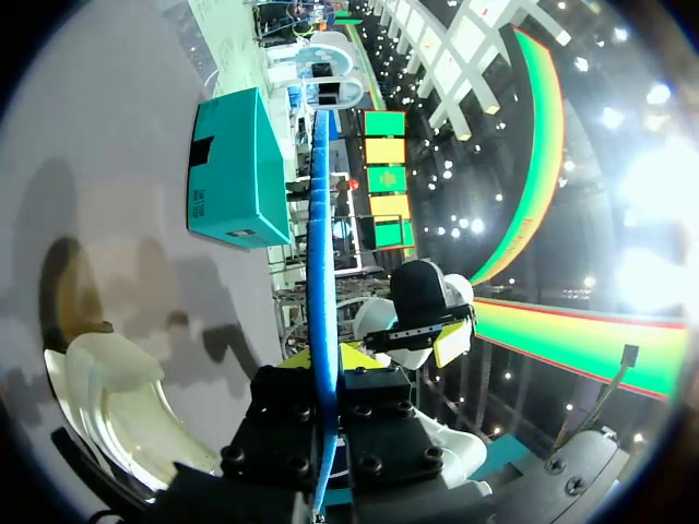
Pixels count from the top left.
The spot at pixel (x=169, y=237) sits 29cm from the camera.
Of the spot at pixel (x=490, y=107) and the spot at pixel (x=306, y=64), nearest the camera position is the spot at pixel (x=490, y=107).
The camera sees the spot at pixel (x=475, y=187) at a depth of 452cm.
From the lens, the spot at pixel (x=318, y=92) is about 514cm away.
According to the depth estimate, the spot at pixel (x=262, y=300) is 79cm from the camera.
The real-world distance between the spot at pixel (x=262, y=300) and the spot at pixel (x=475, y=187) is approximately 536cm.
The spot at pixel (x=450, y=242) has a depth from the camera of 565cm.
